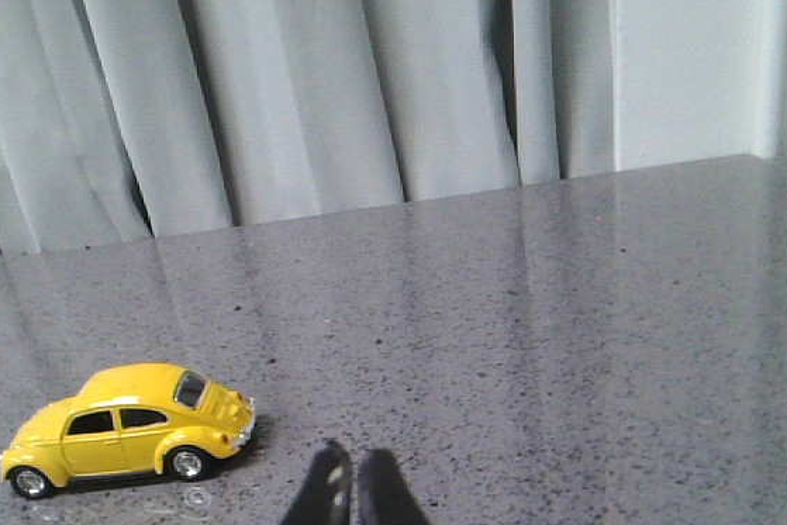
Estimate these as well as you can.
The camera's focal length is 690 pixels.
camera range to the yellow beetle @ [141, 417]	29 cm
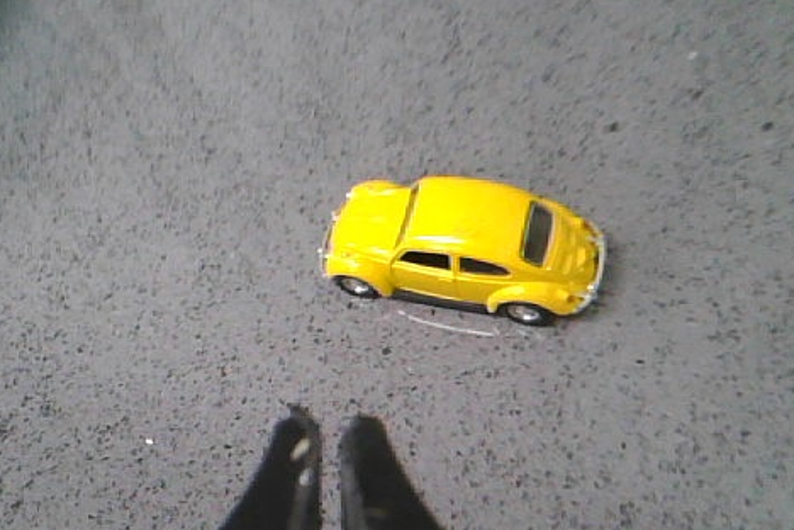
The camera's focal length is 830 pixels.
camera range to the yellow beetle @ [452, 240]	31 cm
